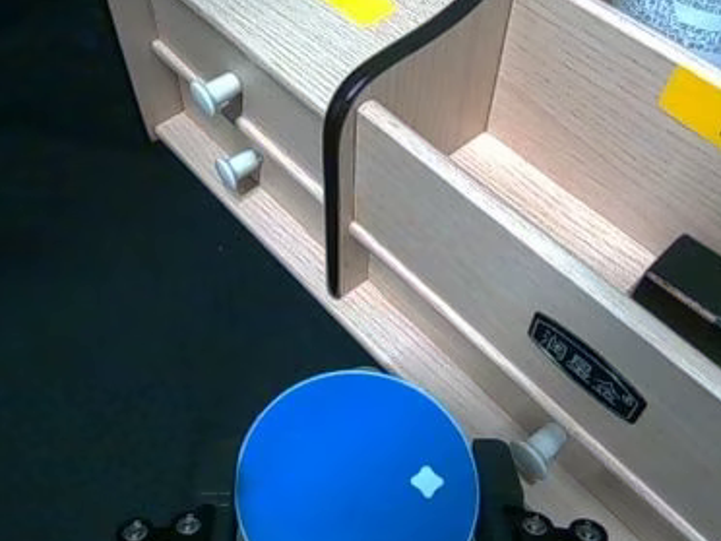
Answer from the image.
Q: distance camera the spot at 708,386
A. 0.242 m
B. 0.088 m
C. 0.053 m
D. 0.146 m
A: D.
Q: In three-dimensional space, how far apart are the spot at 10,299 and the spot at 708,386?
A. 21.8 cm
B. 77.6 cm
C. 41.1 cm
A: A.
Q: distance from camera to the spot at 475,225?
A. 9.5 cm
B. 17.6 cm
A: B.
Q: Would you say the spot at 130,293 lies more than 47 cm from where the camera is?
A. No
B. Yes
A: A.
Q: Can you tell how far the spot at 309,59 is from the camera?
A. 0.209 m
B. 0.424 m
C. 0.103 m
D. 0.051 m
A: A.
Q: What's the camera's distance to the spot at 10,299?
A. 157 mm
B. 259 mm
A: B.
